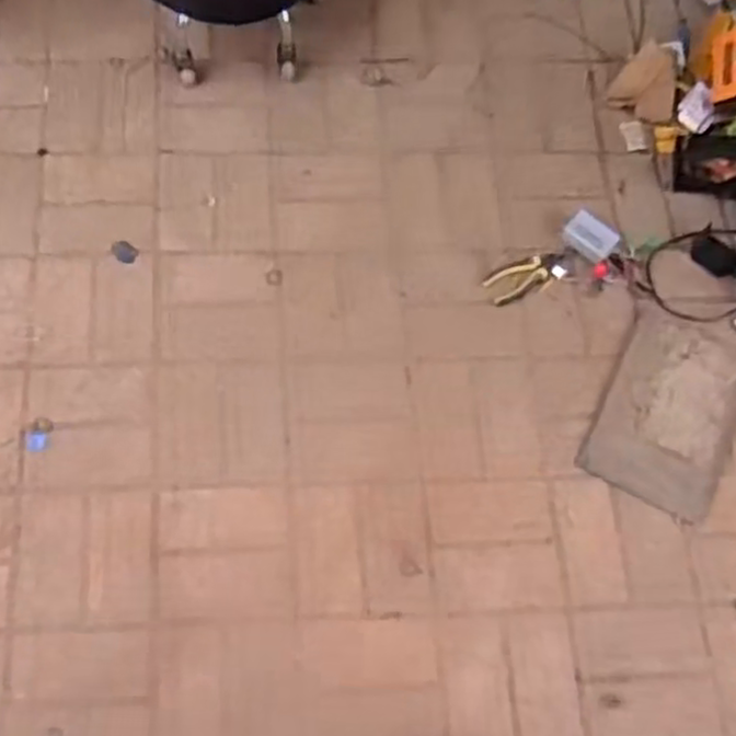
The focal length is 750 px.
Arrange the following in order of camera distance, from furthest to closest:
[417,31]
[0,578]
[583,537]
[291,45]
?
[417,31], [291,45], [583,537], [0,578]

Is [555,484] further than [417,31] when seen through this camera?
No

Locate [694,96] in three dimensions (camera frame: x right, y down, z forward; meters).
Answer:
(0.569, -0.476, 1.465)

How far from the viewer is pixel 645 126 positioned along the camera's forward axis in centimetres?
144.9

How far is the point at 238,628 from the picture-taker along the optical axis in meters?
1.030

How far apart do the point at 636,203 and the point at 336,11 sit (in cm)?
63.3

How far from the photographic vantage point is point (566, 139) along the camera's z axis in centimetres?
141.6

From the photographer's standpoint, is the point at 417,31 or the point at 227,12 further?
the point at 417,31

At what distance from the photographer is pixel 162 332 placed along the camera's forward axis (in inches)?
46.25

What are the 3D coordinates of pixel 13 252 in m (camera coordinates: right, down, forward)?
(-0.586, -0.189, 1.194)

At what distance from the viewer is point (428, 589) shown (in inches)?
42.63

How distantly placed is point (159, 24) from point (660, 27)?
931 mm

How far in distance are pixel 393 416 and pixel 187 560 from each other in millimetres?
383

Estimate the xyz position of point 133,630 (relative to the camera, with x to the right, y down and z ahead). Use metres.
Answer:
(-0.332, 0.370, 1.006)

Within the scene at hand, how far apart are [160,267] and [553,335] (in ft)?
2.122

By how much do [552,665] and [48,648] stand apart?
708mm

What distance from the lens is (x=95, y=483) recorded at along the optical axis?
1073 mm

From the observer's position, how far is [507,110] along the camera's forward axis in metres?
1.411

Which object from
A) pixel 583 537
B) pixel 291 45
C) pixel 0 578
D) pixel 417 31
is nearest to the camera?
pixel 0 578

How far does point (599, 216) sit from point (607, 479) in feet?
1.474

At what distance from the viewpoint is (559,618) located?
3.623 ft

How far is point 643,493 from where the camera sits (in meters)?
1.199
